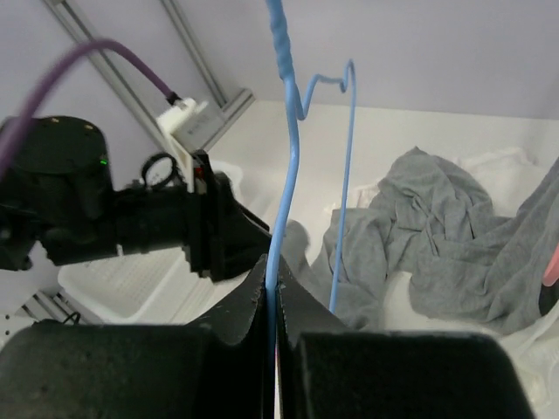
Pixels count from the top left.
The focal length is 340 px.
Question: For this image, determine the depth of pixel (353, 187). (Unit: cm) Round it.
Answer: 67 cm.

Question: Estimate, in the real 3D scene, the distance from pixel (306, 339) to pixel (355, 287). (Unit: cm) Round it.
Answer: 49 cm.

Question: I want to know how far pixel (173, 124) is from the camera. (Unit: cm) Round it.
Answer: 26 cm.

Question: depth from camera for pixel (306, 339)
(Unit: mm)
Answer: 35 mm.

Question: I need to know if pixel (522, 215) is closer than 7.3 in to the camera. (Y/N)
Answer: N.

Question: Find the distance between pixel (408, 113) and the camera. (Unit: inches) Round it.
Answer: 30 in.

